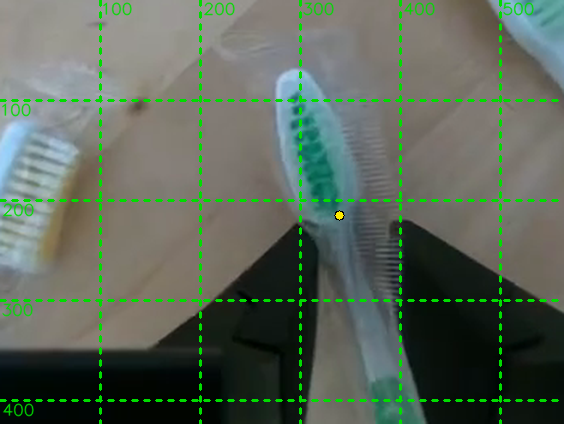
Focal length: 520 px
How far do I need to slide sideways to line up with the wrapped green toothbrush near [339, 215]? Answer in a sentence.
Laterally, the wrapped green toothbrush near [339, 215] lies away from the gripper tips by 0.3 cm left.
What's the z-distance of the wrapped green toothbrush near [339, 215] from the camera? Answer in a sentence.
The range from the camera to the wrapped green toothbrush near [339, 215] is 10.4 cm.
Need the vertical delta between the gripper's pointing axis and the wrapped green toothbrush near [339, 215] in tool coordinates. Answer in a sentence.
Relative to where the jaws point in the wrist view, the wrapped green toothbrush near [339, 215] is 0.7 cm up.
